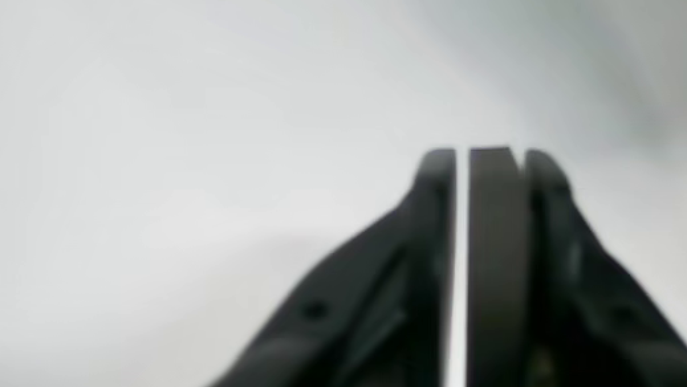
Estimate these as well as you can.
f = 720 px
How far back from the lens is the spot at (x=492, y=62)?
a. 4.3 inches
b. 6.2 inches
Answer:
b
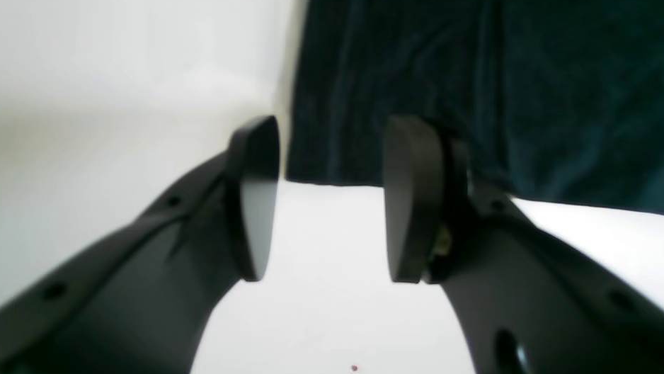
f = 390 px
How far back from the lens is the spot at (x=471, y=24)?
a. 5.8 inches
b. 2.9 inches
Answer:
a
